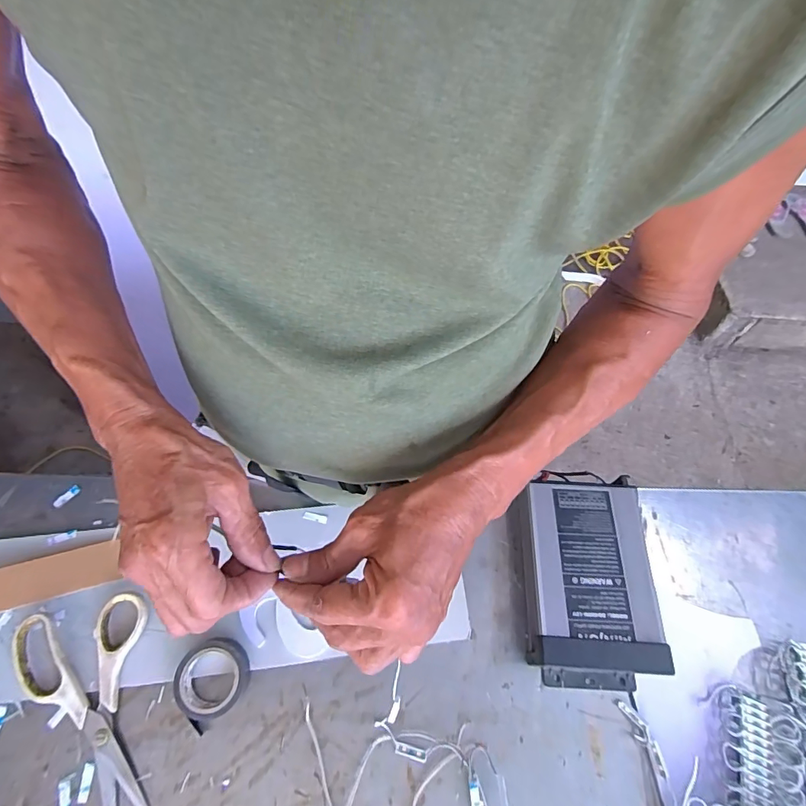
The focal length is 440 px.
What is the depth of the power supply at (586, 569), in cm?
42.7
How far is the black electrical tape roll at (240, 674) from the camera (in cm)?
38.1
